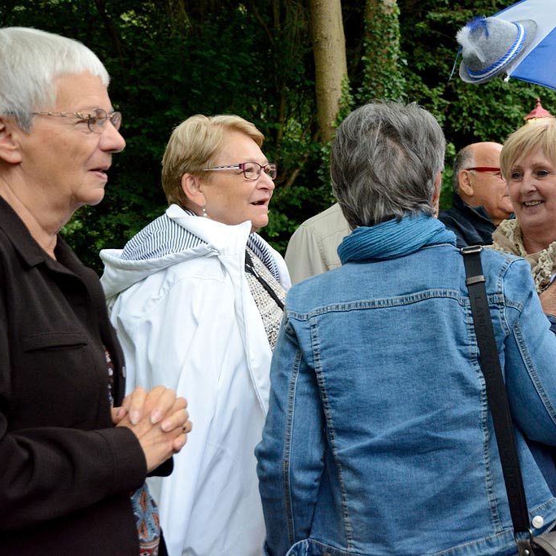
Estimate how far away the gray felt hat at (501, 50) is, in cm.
247.1
